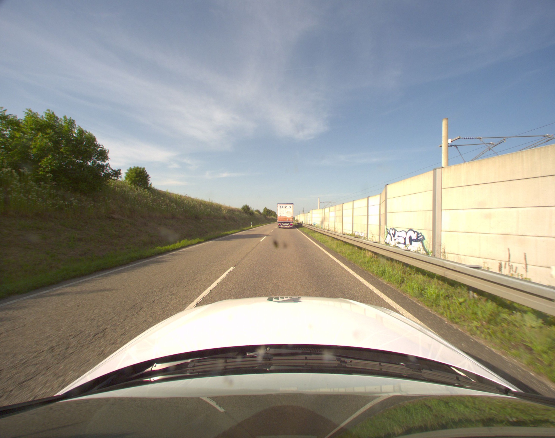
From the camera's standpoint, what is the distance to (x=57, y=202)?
35.3 ft

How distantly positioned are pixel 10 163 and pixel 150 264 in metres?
10.4

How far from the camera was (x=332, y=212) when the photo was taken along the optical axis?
40.4 meters

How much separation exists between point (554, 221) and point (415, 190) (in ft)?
17.9

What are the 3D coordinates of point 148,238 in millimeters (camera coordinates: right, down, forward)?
(-8661, 1320, 13492)

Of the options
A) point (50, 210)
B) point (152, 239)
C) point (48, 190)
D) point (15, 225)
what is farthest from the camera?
point (152, 239)

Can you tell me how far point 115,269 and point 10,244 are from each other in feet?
13.9

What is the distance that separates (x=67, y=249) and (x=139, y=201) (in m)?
10.9

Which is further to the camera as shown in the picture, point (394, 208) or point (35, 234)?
point (394, 208)

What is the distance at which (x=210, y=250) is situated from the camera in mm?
10433

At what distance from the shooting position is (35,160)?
36.4 feet

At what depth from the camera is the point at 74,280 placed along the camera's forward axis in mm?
5528

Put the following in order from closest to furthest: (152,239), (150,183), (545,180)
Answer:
1. (545,180)
2. (152,239)
3. (150,183)

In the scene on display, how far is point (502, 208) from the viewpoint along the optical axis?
7951mm

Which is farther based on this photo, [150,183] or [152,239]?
[150,183]

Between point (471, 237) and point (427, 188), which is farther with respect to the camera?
point (427, 188)

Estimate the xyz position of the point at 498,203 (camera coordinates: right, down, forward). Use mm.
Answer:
(8415, -547, 8037)

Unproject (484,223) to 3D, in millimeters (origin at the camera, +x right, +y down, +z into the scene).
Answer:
(8254, 242, 8426)

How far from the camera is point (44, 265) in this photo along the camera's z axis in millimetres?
7287

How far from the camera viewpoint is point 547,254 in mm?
6885

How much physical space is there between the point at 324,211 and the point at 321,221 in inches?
179

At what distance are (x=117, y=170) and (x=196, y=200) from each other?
20198 millimetres

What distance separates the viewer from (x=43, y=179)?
10973 mm
